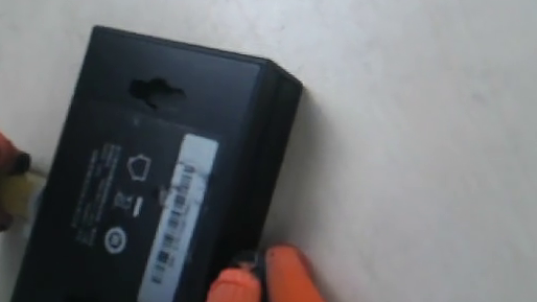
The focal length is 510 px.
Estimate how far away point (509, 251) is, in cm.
10.6
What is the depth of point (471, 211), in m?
0.109
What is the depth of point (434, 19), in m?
0.116
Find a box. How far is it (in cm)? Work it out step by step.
Pixel: (155, 214)
Opposite edges: (46, 183), (258, 245)
Size in the image = sqrt((258 - 46)**2 + (245 - 183)**2) = 221 px
Actual size ~ 5.3 cm
Distance = focal length * actual size / size in the image = 510 * 5.3 / 221 = 12.2 cm
